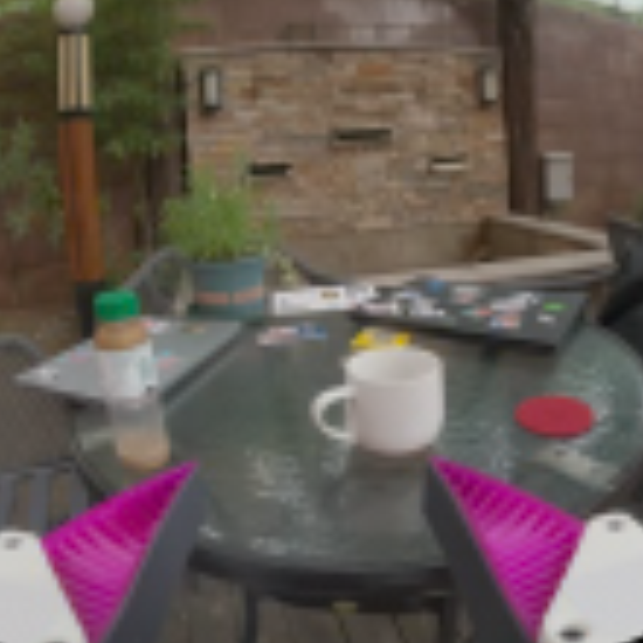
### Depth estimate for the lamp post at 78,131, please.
216.0 centimeters

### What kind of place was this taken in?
It was taken outdoors on a patio with a stone feature wall.

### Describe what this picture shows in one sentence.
A gripper with bright pink inner fingers reaches toward a glass patio table holding a white mug, a bottle with a green cap, a red disc, a potted plant and some flat boards with small items on them.

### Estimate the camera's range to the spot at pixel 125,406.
43.5 centimeters

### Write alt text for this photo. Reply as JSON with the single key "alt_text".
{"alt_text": "A white mug and other items on a glass outdoor table, with a pink and dark grey gripper in the foreground and a stone wall behind."}

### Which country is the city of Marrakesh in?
Morocco

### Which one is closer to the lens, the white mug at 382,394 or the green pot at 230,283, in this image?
the white mug

